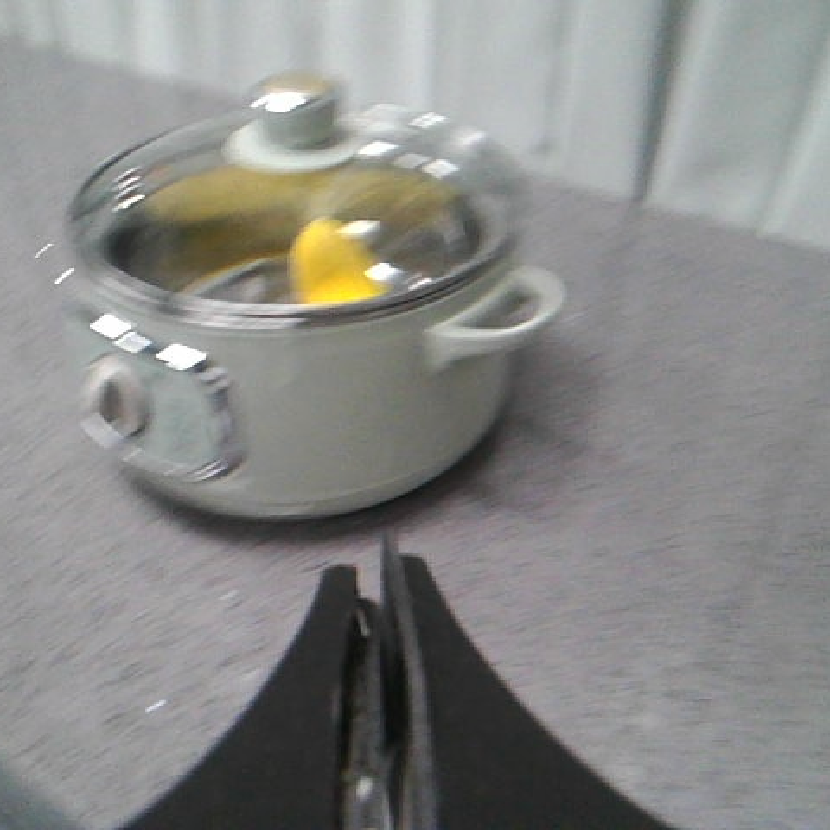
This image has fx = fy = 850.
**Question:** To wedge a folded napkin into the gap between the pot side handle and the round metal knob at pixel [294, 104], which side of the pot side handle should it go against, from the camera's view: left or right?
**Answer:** Left

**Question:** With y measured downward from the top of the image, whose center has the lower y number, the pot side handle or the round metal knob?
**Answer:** The round metal knob

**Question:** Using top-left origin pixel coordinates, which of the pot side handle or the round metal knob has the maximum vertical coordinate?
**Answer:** The pot side handle

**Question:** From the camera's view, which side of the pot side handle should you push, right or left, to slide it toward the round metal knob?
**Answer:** Right

